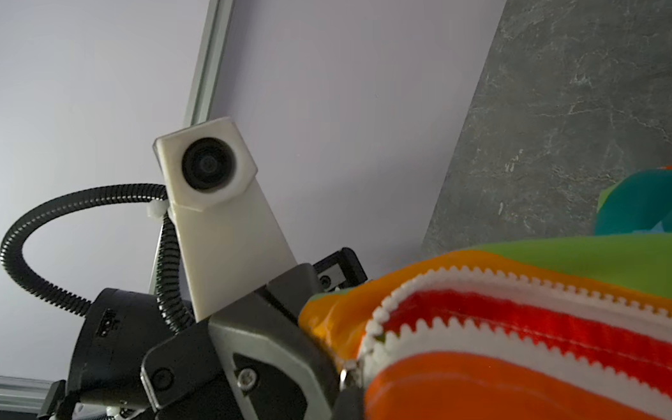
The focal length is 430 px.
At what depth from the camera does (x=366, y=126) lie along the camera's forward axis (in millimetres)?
675

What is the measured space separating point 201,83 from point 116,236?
25.9cm

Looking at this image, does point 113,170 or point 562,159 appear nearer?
point 562,159

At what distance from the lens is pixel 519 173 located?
0.481m

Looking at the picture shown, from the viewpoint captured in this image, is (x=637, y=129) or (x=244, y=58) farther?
(x=244, y=58)

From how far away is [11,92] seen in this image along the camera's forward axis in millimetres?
597

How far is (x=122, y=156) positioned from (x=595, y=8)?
632mm

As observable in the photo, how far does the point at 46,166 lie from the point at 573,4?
2.343ft

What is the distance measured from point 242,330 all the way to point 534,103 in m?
0.439

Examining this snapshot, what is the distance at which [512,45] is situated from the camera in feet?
1.759

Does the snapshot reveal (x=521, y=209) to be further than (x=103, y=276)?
No

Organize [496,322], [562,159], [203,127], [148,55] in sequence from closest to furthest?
[496,322]
[203,127]
[562,159]
[148,55]

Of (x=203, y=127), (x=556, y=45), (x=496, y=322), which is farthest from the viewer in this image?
(x=556, y=45)

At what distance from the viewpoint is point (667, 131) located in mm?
309

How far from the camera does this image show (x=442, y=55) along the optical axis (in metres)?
0.651

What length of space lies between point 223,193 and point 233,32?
19.33 inches

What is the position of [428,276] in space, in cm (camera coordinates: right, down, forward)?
(2.1, 1.3, 9.7)

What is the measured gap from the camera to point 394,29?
62.9 cm

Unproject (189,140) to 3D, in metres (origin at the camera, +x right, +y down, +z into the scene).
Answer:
(-0.059, -0.028, 0.177)

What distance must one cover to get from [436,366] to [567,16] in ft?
1.593

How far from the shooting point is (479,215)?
54.5cm

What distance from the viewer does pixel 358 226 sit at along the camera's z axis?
735 millimetres

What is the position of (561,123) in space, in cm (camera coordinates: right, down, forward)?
(23.5, -8.5, 42.2)
